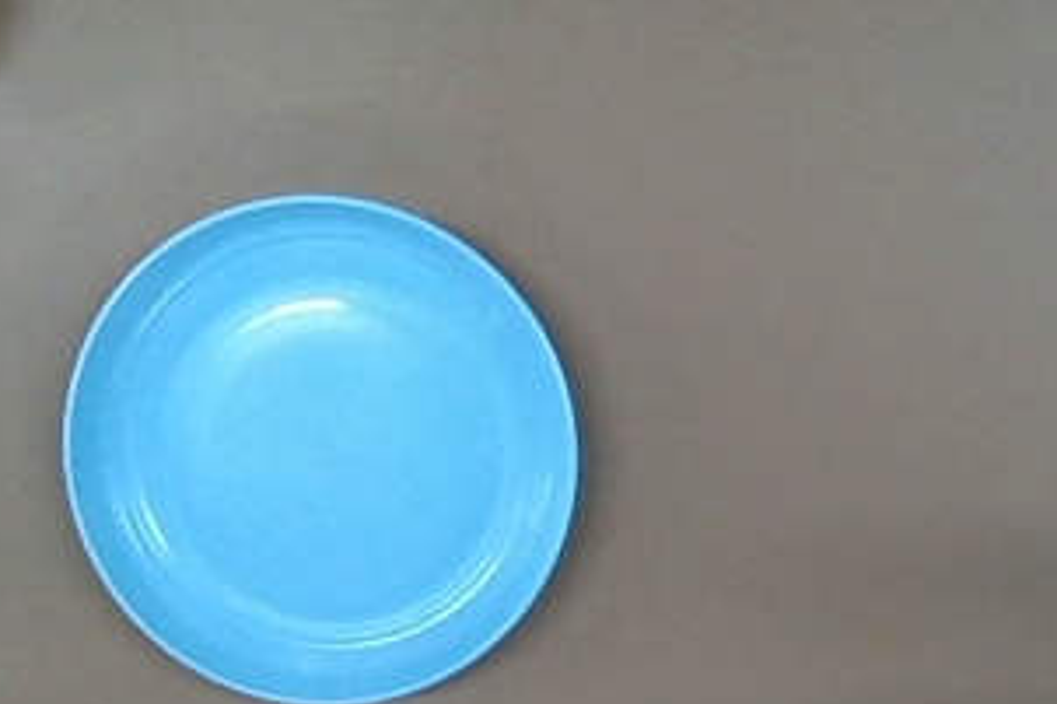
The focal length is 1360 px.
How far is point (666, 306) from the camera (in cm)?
53.2
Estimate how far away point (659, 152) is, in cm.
52.3
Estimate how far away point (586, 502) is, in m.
0.545
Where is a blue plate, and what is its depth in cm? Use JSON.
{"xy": [323, 450], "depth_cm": 53.8}
